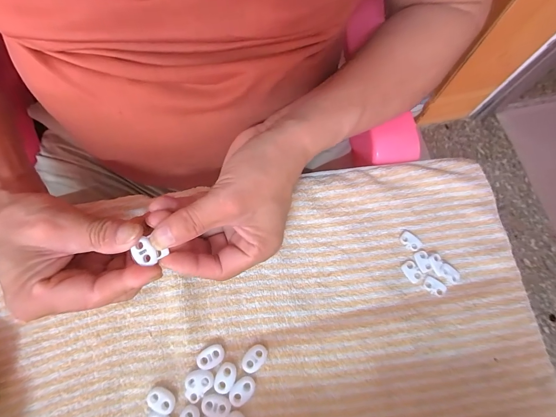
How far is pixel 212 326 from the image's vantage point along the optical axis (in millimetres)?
240

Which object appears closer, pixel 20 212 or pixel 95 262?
pixel 20 212

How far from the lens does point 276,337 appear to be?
23.7 cm

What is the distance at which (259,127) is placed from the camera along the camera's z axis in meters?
0.226

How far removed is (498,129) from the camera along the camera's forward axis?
0.851 metres

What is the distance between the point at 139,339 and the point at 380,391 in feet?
0.653

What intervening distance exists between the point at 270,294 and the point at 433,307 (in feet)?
0.454

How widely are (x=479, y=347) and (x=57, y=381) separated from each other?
34.2cm

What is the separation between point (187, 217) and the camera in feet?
0.631

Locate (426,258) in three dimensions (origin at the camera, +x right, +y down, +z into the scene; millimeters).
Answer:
(131, 44, 251)

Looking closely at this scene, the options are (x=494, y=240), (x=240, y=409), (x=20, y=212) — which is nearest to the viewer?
(x=20, y=212)

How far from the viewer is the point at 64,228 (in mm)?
185

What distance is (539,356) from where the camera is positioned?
23.4 centimetres

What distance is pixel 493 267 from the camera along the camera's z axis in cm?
25.1

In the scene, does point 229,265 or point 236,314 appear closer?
point 229,265

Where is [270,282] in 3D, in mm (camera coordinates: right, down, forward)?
(-7, 64, 249)

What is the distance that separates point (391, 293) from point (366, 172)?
0.113 meters

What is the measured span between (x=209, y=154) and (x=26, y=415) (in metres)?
0.251

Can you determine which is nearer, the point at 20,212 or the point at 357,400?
the point at 20,212

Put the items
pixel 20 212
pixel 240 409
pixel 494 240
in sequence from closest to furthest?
pixel 20 212, pixel 240 409, pixel 494 240

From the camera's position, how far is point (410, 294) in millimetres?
244

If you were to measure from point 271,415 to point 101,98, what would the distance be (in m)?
0.281

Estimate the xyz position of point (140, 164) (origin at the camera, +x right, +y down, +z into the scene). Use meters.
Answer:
(-0.128, -0.040, 0.265)
